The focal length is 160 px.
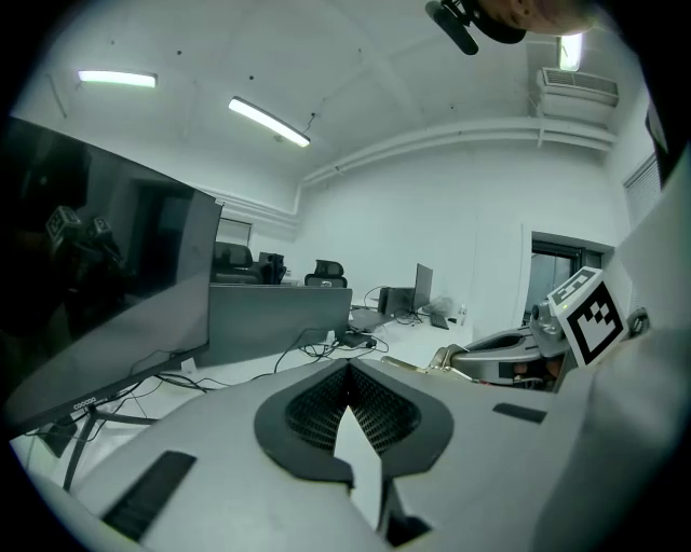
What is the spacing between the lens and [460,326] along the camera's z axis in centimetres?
125.8

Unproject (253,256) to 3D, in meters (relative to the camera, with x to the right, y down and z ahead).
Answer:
(-1.975, -0.459, 3.227)

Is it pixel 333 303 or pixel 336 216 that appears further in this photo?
pixel 336 216

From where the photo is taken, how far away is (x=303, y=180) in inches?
121.52

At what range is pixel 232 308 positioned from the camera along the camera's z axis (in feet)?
1.37

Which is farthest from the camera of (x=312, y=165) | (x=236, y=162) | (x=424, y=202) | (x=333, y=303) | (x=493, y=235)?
(x=312, y=165)

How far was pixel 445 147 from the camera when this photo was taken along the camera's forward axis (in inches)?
67.07

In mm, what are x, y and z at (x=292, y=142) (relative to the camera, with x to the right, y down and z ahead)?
(-995, -2545, 2477)

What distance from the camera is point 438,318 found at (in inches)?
53.26

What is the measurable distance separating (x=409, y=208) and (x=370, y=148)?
1.08 meters

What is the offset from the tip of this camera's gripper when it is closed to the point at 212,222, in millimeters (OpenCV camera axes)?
(-304, -176, 185)

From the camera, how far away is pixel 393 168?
2.23 m

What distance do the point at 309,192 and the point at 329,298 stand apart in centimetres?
373.4

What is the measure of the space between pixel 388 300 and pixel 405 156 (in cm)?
235.4

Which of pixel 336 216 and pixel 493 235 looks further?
pixel 336 216

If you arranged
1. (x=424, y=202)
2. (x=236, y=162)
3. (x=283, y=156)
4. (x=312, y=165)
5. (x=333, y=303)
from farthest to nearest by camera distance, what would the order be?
(x=312, y=165)
(x=283, y=156)
(x=236, y=162)
(x=424, y=202)
(x=333, y=303)

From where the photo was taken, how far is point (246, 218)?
3.04 meters

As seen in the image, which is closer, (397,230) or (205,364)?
(205,364)

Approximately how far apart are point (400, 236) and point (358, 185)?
4.216 feet

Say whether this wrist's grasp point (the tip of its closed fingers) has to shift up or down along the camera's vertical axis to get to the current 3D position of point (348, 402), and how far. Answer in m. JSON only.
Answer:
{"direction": "down", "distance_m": 0.037}

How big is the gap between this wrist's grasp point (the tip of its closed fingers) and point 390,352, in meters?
0.70

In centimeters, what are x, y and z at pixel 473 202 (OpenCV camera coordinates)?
(152.0, -89.2, 153.2)

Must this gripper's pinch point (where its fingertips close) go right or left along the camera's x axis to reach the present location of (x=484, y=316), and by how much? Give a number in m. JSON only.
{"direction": "right", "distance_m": 1.505}

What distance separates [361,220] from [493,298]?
213.6 centimetres

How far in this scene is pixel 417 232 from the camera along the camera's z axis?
1.99 m

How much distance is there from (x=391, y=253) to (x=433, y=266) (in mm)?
605

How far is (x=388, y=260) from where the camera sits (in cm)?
224.5
